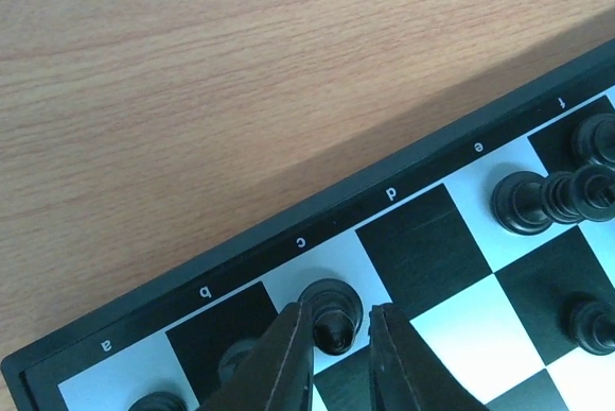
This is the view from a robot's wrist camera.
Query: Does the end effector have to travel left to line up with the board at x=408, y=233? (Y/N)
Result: N
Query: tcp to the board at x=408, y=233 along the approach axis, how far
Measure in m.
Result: 0.037
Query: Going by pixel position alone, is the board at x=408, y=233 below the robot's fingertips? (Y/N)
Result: N
